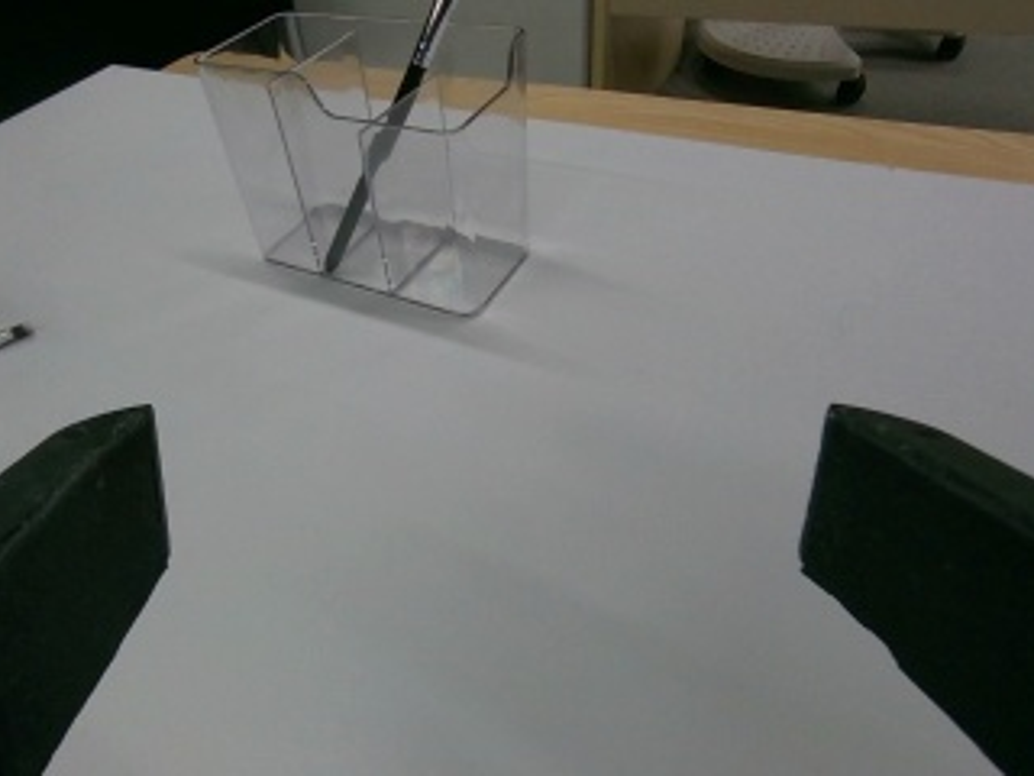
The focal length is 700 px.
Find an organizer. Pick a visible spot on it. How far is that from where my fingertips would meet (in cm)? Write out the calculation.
Where the fingertips would meet: at (473, 441), depth ≈ 11.2 cm
Organizer: at (428, 153), depth ≈ 25.4 cm
Ahead = object depth − fingertip depth = 25.4 − 11.2 = 14.2 cm
Right of the fingertips ≈ -0.5 cm
Down from the fingertips ≈ -9.4 cm
Distance = √(ahead² + right² + down²) = √(14.2² + (-0.5)² + (-9.4)²) = 17.0 cm
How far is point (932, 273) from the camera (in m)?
0.287
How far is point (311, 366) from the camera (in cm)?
29.8
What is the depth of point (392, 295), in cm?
32.0
